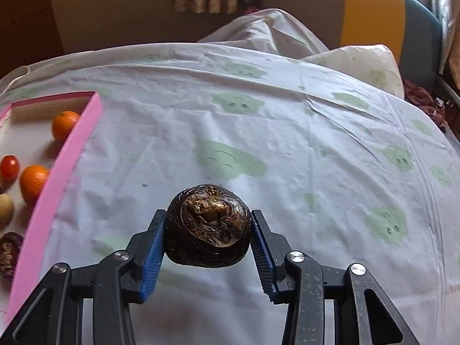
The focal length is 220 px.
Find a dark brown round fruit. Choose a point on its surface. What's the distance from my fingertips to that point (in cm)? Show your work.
Where the fingertips would meet: at (209, 217), depth ≈ 12.9 cm
Dark brown round fruit: at (208, 220), depth ≈ 10.0 cm
Forward = object depth - fingertip depth = 10.0 - 12.9 = -2.9 cm
Right of the fingertips ≈ -0.1 cm
Down from the fingertips ≈ -0.7 cm
Total distance = √(forward² + right² + down²) = √((-2.9)² + (-0.1)² + (-0.7)²) = 3.0 cm
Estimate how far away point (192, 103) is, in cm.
26.4
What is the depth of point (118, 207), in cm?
16.8
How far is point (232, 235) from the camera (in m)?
0.10
